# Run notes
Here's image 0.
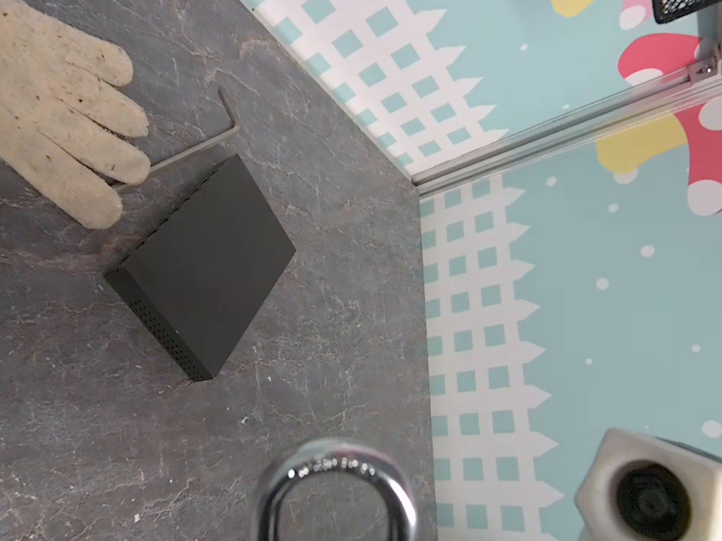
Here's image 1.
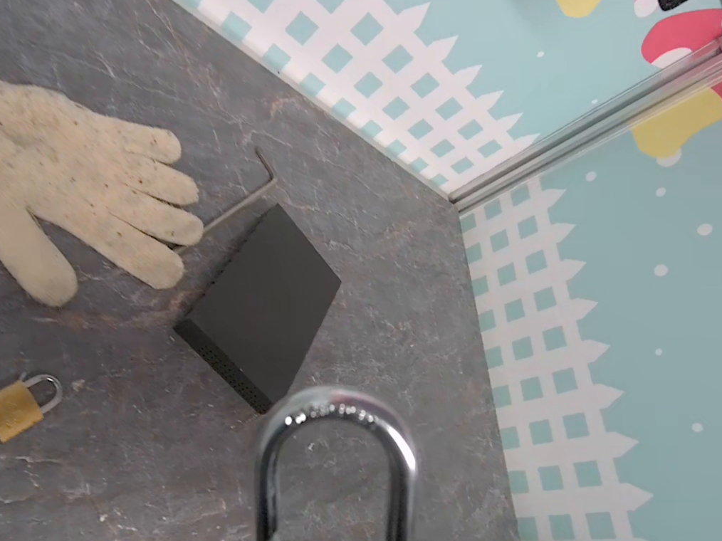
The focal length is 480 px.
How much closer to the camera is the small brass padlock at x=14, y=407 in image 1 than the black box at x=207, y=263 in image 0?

9.8 cm

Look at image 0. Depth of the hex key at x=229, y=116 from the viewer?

~45.1 cm

